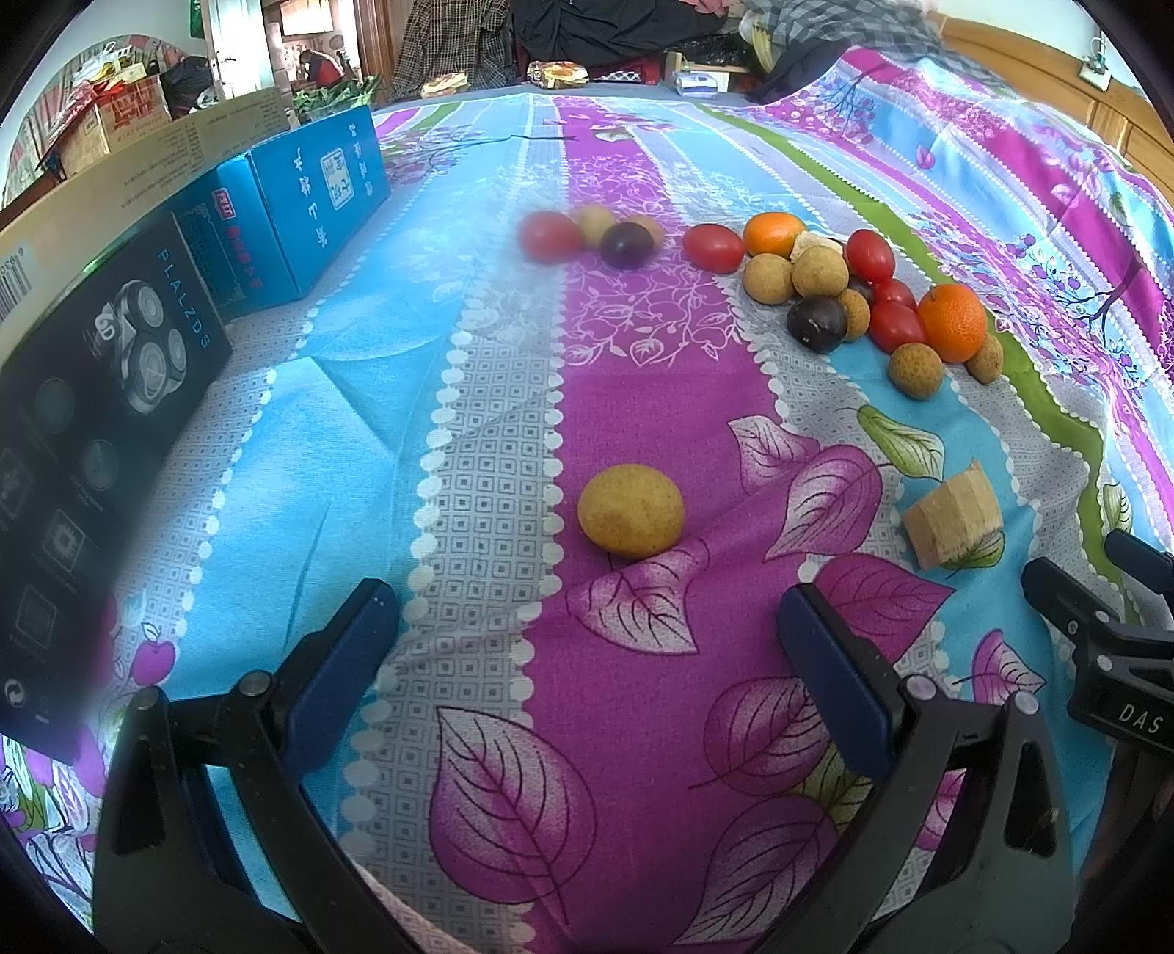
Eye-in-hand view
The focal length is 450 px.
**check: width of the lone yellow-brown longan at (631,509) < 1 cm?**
no

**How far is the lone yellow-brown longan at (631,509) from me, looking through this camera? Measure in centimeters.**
approximately 10.5 cm

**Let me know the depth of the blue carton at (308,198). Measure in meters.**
approximately 0.174 m

